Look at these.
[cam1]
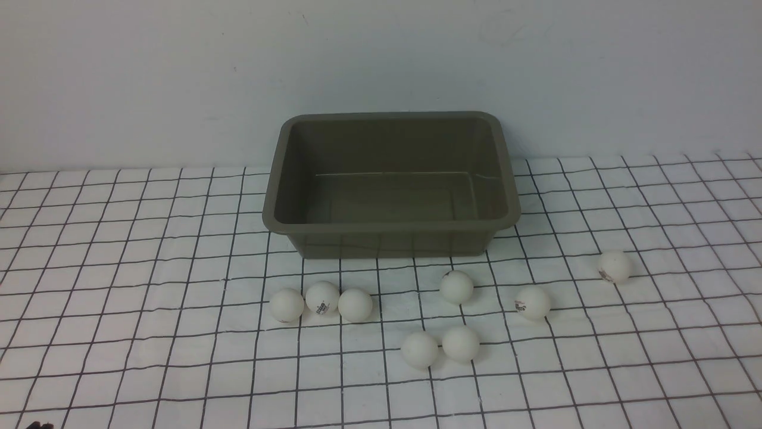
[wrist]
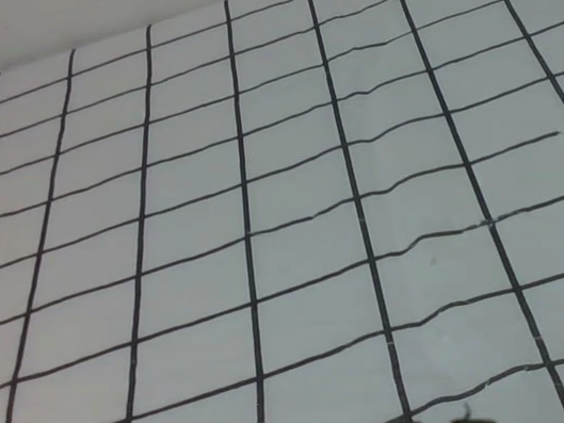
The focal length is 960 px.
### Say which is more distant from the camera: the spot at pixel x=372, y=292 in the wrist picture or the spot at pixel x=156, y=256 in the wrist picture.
Probably the spot at pixel x=156, y=256 in the wrist picture.

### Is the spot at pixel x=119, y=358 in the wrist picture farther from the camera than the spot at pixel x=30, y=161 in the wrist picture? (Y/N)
N

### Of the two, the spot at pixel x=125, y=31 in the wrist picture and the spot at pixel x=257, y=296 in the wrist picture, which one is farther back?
That's the spot at pixel x=125, y=31 in the wrist picture.

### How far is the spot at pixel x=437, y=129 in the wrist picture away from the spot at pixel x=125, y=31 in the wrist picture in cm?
Straight line: 25.0 cm.

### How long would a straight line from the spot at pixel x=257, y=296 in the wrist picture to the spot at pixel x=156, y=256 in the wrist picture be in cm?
My estimate is 6.2 cm.

